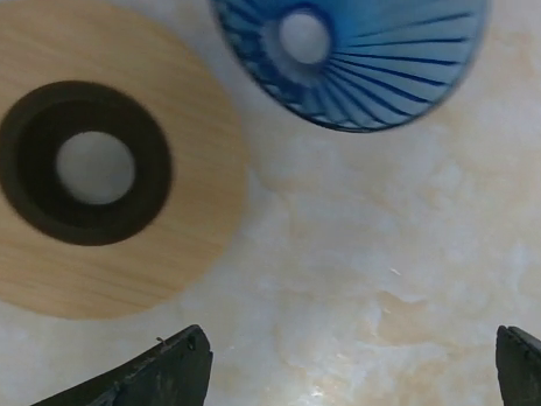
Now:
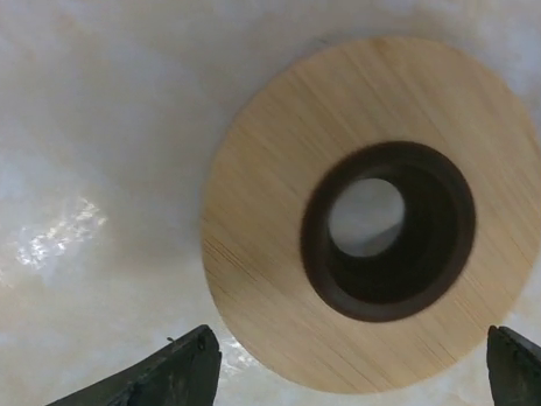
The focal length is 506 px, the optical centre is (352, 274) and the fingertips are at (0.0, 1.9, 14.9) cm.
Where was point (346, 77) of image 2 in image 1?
out of view
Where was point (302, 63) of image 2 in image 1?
out of view
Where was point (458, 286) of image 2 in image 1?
[178, 185]
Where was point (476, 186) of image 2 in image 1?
[136, 93]
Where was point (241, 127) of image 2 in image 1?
out of view
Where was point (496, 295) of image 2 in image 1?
[223, 177]
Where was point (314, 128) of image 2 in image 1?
out of view
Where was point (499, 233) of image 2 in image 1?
[188, 124]
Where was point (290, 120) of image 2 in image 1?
out of view
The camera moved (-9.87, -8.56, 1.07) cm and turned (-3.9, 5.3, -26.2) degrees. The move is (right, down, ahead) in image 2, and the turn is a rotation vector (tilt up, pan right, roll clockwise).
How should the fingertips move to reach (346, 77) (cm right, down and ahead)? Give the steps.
Match in image 1: out of view, so can't triangulate
Depth by eye ≈ 14.4 cm
Right of the camera = (x - centre x) × depth / focal length = (346 - 352) × 14.4 / 506 = -0.2 cm
Down from the camera = (y - centre y) × depth / focal length = (77 - 274) × 14.4 / 506 = -5.6 cm
From the fingertips = (right, down, depth) - fingertips = (-0.2, -5.6, 14.4) - (0.0, 1.9, 14.9) = (-0.2, -7.5, -0.5) cm
Between the fingers? no
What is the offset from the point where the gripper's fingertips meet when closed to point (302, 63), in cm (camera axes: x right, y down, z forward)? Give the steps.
Match in image 1: out of view, so can't triangulate
Depth by eye ≈ 14.0 cm
Right of the camera = (x - centre x) × depth / focal length = (302 - 352) × 14.0 / 506 = -1.4 cm
Down from the camera = (y - centre y) × depth / focal length = (63 - 274) × 14.0 / 506 = -5.8 cm
From the fingertips = (right, down, depth) - fingertips = (-1.4, -5.8, 14.0) - (0.0, 1.9, 14.9) = (-1.4, -7.7, -0.9) cm
Between the fingers? no
